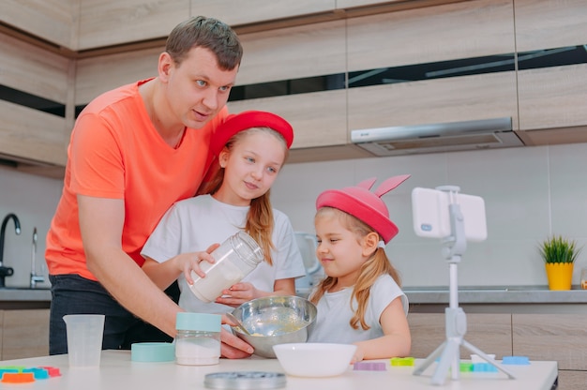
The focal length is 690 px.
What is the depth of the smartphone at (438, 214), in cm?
96.9
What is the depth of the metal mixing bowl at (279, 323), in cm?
145.3
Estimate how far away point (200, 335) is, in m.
1.164
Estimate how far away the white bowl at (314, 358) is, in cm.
97.2
